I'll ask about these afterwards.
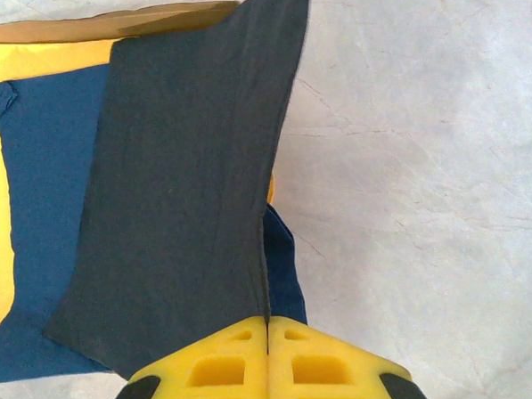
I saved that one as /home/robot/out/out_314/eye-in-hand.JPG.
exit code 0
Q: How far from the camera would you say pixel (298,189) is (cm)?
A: approx. 24.5 cm
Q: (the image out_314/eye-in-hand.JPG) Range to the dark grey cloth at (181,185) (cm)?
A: approx. 21.7 cm
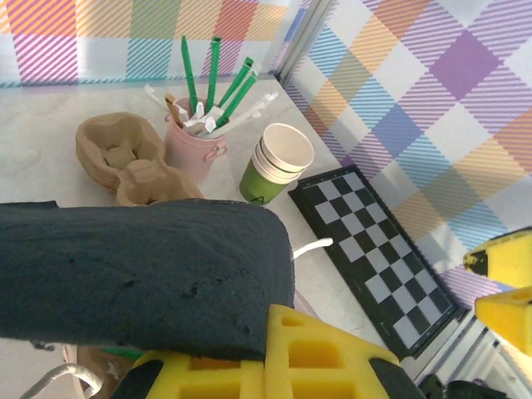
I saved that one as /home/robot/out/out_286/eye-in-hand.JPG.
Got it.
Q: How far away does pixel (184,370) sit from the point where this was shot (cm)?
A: approx. 6.0 cm
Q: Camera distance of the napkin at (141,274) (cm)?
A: approx. 7.0 cm
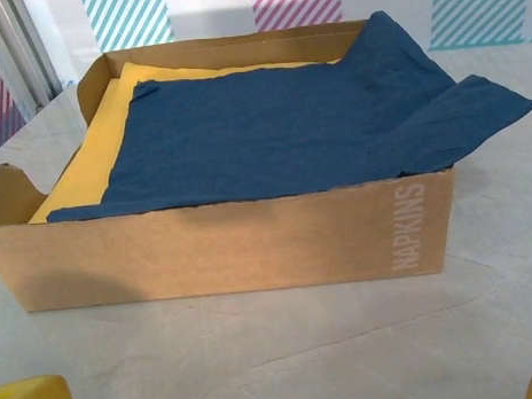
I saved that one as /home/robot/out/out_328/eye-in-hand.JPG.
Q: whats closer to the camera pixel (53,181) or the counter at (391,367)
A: the counter at (391,367)
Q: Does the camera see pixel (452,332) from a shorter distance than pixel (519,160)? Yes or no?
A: yes
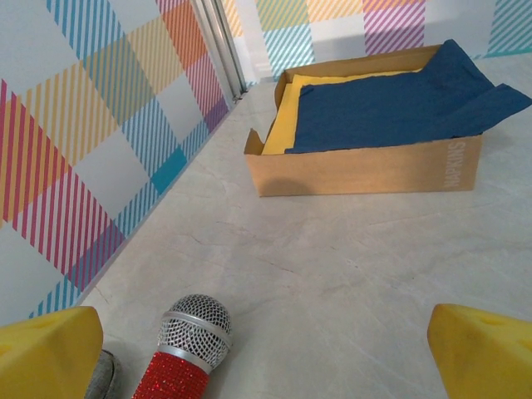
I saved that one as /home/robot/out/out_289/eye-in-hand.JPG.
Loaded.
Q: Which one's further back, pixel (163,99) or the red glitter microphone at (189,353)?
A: pixel (163,99)
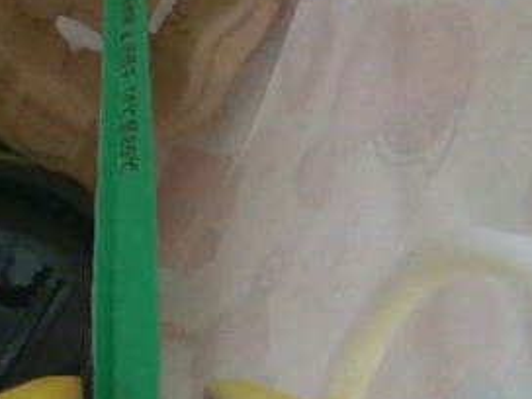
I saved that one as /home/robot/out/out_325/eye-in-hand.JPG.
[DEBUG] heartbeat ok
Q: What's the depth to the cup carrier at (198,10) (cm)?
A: approx. 28.4 cm
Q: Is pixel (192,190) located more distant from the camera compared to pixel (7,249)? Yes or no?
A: yes
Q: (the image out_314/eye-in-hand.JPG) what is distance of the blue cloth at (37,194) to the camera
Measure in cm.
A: approx. 23.4 cm
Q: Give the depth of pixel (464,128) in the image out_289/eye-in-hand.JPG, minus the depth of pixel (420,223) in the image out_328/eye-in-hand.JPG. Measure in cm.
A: 8.2 cm
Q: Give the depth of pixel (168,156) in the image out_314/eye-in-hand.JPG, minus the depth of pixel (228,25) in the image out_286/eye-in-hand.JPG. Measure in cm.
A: -46.4 cm
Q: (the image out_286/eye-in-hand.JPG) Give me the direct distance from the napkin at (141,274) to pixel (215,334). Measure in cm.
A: approx. 2.0 cm
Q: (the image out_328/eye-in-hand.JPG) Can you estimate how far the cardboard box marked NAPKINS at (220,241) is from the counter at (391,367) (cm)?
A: approx. 8.6 cm
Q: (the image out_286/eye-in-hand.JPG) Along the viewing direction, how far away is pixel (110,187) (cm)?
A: approx. 44.7 cm
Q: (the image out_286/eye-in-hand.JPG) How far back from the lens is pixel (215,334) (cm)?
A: approx. 6.6 cm
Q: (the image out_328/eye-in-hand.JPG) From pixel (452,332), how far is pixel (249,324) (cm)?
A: approx. 8.6 cm
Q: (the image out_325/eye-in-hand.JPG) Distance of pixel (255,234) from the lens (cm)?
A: approx. 23.9 cm
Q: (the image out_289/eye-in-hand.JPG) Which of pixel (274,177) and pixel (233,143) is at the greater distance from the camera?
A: pixel (233,143)
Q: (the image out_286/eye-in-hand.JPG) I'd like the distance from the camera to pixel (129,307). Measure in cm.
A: approx. 6.7 cm
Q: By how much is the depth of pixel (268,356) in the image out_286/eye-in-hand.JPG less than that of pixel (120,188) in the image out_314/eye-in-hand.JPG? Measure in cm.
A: 16.0 cm
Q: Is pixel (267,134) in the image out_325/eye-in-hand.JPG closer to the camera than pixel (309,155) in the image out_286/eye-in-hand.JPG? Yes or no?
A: yes
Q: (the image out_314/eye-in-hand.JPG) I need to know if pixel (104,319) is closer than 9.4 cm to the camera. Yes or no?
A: no
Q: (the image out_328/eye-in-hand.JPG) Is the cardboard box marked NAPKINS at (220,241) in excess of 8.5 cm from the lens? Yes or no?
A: yes
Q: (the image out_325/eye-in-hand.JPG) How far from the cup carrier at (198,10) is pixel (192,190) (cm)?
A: approx. 6.8 cm
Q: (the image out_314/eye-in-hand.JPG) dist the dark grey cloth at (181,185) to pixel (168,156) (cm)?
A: approx. 2.1 cm
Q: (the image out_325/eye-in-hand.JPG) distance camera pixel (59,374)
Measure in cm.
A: approx. 20.2 cm
